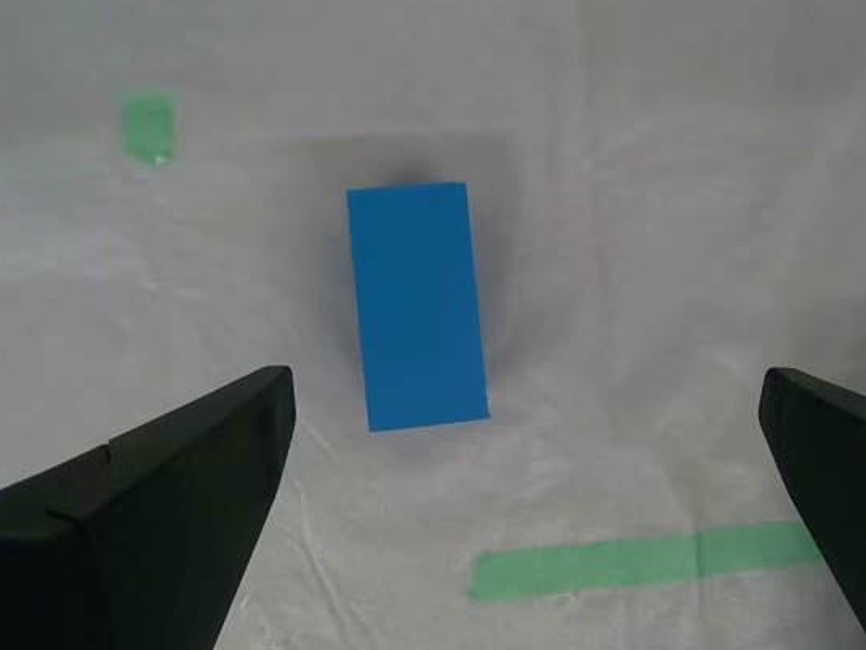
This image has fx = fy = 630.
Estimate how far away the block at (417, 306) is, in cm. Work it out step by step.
True size ~ 7.8 cm
Endpoints: (406, 186), (429, 425)
Size in pixels = sqrt((429 - 406)**2 + (425 - 186)**2) = 240 px
Distance = focal length * true size / size in pixels = 630 * 7.8 / 240 = 20.5 cm
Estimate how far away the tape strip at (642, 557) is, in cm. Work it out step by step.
True size ~ 1.8 cm
Endpoints: (640, 538), (645, 582)
Size in pixels = sqrt((645 - 640)**2 + (582 - 538)**2) = 44 px
Distance = focal length * true size / size in pixels = 630 * 1.8 / 44 = 25.8 cm
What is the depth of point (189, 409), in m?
0.09
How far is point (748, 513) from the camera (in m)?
0.26
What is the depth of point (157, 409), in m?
0.23
